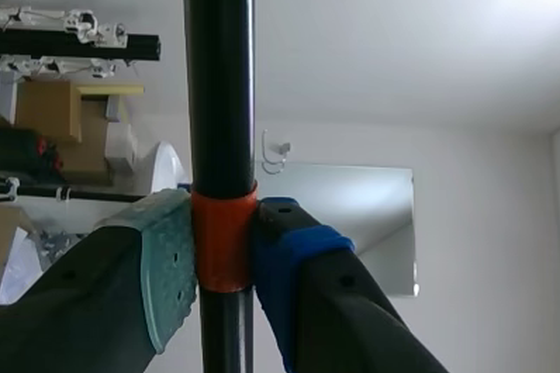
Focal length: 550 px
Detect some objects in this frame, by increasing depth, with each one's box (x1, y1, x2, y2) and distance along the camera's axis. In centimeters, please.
- cardboard box: [14, 82, 82, 145], 219.5 cm
- cardboard box: [58, 101, 113, 186], 231.6 cm

